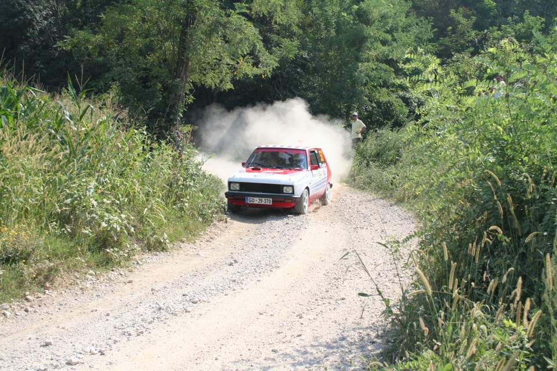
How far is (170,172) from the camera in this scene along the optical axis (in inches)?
434

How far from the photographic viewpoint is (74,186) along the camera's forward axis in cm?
833

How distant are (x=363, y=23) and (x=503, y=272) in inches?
862

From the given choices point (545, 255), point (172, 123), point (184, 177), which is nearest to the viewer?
point (545, 255)

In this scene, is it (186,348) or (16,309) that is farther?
(16,309)

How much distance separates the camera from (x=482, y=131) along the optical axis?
215 inches

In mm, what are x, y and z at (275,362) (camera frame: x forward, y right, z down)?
(5000, -30, 1670)

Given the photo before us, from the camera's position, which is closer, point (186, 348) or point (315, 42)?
point (186, 348)

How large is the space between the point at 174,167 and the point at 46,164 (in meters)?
3.45

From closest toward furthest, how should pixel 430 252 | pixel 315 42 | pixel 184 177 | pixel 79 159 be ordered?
pixel 430 252, pixel 79 159, pixel 184 177, pixel 315 42

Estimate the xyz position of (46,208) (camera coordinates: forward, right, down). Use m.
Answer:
(7.95, -3.49, 0.34)

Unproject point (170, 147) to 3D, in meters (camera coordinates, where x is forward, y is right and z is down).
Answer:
(11.70, -2.39, -0.84)

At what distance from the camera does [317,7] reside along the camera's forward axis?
26797mm

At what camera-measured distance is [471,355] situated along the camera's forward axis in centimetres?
371

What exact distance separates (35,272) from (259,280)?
308 centimetres

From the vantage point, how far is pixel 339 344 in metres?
5.40

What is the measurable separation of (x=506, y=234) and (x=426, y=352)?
1854mm

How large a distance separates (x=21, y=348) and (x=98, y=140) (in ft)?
15.9

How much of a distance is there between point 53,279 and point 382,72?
826 inches

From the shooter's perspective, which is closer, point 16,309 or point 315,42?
point 16,309

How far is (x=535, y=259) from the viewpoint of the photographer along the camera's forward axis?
473 centimetres

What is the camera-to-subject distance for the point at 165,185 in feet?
35.1

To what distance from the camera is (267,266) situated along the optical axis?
8.60 meters
